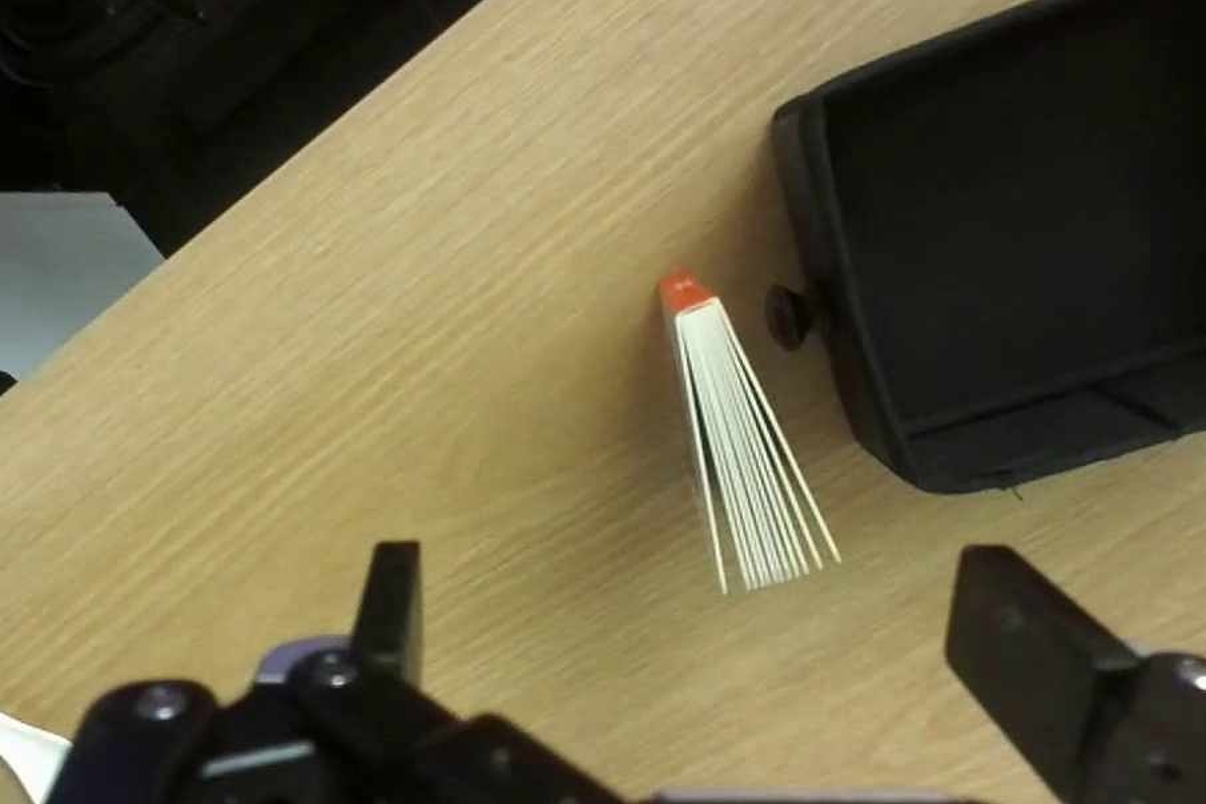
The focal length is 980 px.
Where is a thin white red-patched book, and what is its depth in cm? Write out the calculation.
Pixel: (751, 483)
Edge pixels: (710, 292), (782, 581)
Span in the image = sqrt((782 - 710)^2 + (581 - 292)^2) = 298 px
Physical span ≈ 8.9 cm
Depth = focal length * physical span / span in the image = 980 * 8.9 / 298 = 29.3 cm
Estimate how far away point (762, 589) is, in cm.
39.3
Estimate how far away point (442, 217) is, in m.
0.369
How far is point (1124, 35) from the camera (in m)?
0.327
